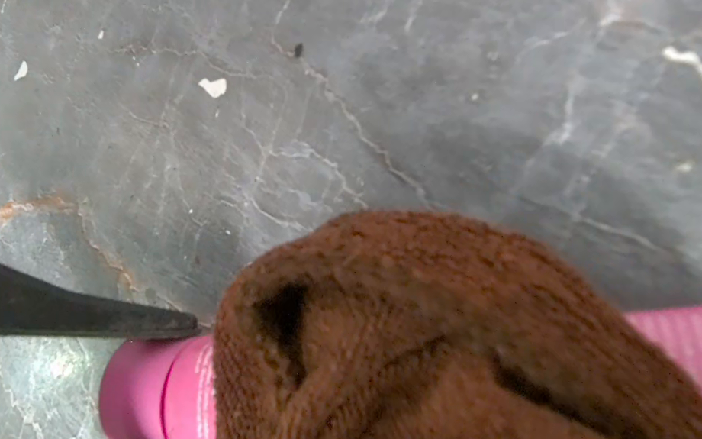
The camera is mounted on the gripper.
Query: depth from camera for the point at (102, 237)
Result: 6.7 inches
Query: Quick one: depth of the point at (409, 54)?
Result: 4.9 inches
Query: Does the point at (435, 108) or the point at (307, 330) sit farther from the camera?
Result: the point at (435, 108)
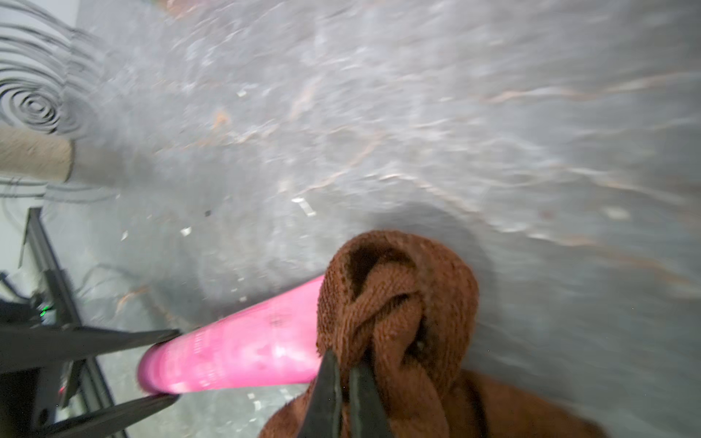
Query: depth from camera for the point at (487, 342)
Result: 3.3 inches
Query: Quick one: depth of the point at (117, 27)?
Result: 11.8 inches
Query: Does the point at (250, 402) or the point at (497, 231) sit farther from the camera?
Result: the point at (250, 402)
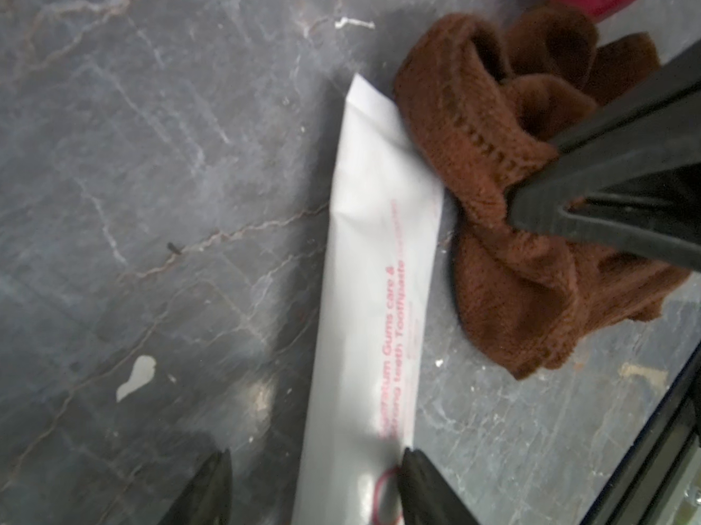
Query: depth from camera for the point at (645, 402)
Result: 9.4 inches
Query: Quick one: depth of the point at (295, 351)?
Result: 4.2 inches
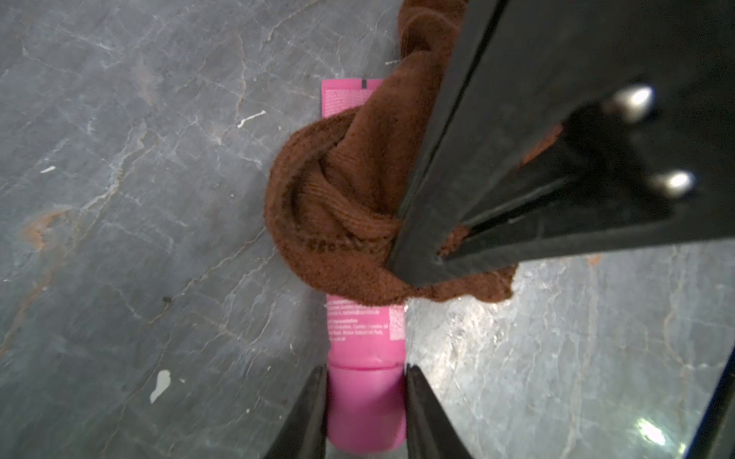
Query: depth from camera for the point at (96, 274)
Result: 4.3 inches
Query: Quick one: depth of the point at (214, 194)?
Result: 4.7 inches
